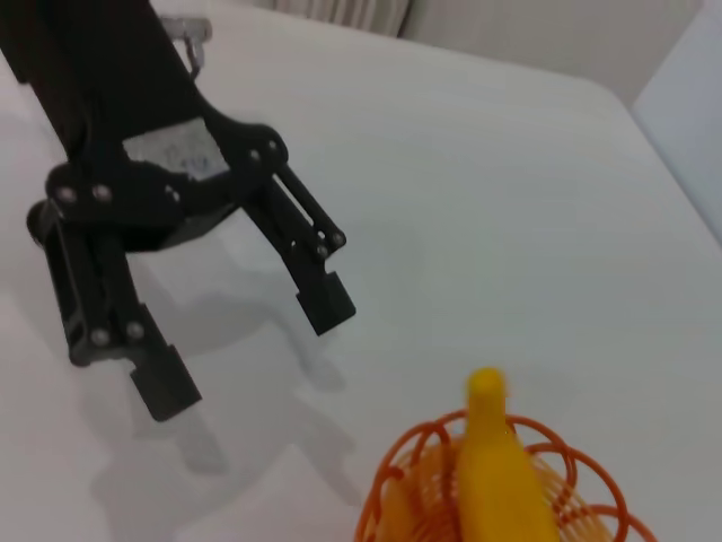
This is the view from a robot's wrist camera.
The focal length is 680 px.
From the camera, how far is point 660,504? A rough figure will do.
33 centimeters
What's the straight distance from point 518,175 over to the bare tabletop at pixel 474,192? A rough figure will do.
5 centimeters
Which is closer: point 275,25, the bare tabletop at pixel 474,192?
the bare tabletop at pixel 474,192
Work out how far point 336,411 is from the camera's viewpoint. A rough figure will do.
31 centimeters
Please compute the straight-line distance between point 660,504 and point 275,25. A rough figure will do.
41 centimeters
If you measured straight from point 480,73 to point 602,426 with a ruler, what would you get? A rough figure will do.
33 centimeters
Is it the case that point 639,367 lies farther from the camera than point 518,175? Return a boolean.
false
I'd like the distance from the camera to point 602,426. A rough figure will do.
35 centimeters
